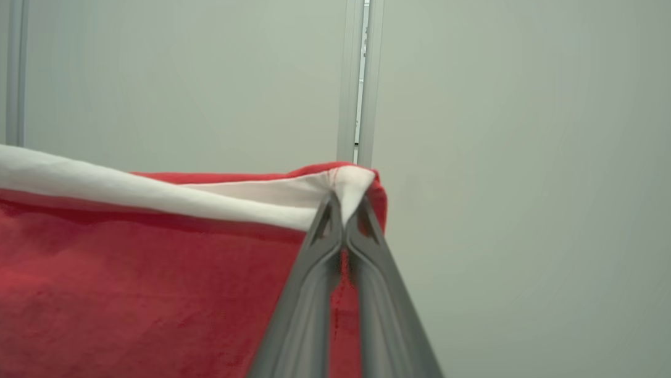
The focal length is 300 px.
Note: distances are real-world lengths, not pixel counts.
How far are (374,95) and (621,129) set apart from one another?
471 millimetres

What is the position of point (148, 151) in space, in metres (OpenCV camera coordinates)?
(-0.477, -0.097, 0.769)

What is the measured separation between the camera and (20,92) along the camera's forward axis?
2.755 feet

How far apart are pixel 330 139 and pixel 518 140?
1.240ft

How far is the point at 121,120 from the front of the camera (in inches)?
30.68

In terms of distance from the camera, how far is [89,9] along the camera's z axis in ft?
2.549

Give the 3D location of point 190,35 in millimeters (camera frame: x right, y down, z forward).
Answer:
(-354, -375, 722)

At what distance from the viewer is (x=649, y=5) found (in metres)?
0.526

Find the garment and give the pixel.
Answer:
(125,288)

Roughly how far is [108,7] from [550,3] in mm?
1046

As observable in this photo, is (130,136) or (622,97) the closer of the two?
(622,97)

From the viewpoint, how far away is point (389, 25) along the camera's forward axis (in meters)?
0.635

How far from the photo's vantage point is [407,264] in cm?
65.7

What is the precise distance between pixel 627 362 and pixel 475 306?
29.6 centimetres

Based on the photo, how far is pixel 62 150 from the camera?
32.15 inches

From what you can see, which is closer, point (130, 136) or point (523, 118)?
point (523, 118)

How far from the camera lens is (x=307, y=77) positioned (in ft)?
2.200
